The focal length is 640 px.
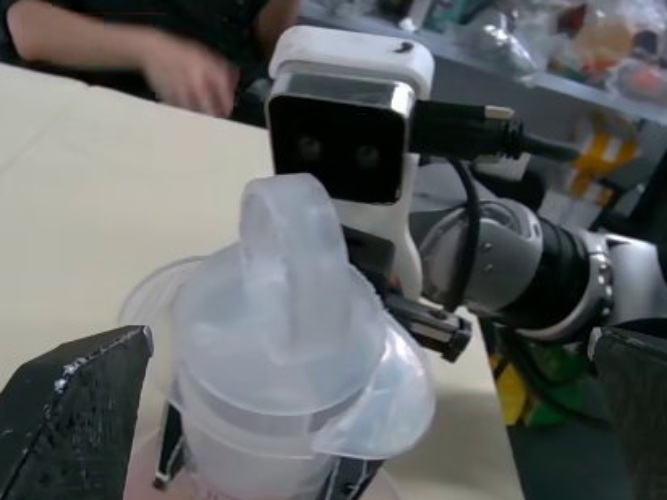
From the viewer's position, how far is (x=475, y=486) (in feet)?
1.108

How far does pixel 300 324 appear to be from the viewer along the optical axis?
0.413ft

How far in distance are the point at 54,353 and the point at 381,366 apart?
7.6 cm

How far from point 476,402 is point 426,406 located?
268 millimetres

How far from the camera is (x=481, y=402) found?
40.0 centimetres

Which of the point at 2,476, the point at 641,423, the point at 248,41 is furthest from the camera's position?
the point at 248,41

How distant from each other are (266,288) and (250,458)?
0.130 feet

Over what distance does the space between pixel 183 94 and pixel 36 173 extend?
522 millimetres

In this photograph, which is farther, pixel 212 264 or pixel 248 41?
pixel 248 41

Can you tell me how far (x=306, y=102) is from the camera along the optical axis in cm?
18.3

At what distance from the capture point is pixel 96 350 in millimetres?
82

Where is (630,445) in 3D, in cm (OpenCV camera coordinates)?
(4.2, 2.8, 9.0)

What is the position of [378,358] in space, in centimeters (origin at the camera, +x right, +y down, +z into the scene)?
(1.0, 2.4, 13.7)

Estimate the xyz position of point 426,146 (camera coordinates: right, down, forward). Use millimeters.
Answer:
(28, -31, 197)

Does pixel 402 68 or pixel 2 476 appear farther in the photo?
pixel 402 68

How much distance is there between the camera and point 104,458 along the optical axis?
0.263 ft

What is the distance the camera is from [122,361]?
0.090m

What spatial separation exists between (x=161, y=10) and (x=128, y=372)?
3.305 feet

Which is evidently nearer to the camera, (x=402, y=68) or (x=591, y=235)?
(x=402, y=68)

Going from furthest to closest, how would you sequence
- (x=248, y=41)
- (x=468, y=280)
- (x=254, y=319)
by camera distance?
(x=248, y=41) → (x=468, y=280) → (x=254, y=319)

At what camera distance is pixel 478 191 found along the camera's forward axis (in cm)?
30.0

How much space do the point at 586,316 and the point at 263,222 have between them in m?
0.258

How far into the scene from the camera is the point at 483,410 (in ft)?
1.292
